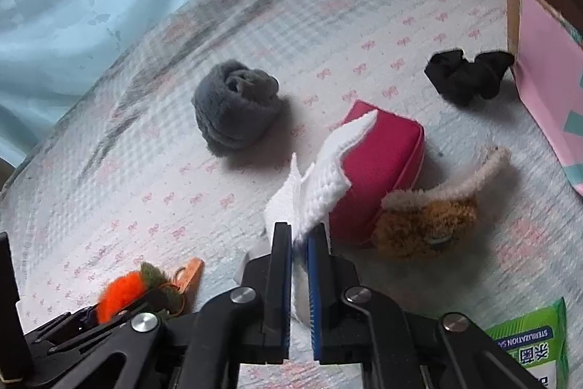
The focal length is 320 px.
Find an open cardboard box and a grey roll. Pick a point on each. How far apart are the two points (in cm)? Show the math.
Open cardboard box: at (548, 69), depth ≈ 16.1 cm
Grey roll: at (234, 110), depth ≈ 27.1 cm
Offset in the image plane ≈ 22.9 cm
Depth offset = 27.1 - 16.1 = 11.0 cm
Distance = √(offset in the image plane² + depth offset²) = √(22.9² + 11.0²) = 25.4 cm
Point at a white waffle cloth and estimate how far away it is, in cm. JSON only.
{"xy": [322, 182], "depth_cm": 12.8}
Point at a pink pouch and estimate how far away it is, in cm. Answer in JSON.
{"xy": [378, 162], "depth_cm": 20.7}
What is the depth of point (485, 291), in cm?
16.1
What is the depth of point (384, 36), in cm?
31.8
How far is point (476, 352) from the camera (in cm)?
5.0
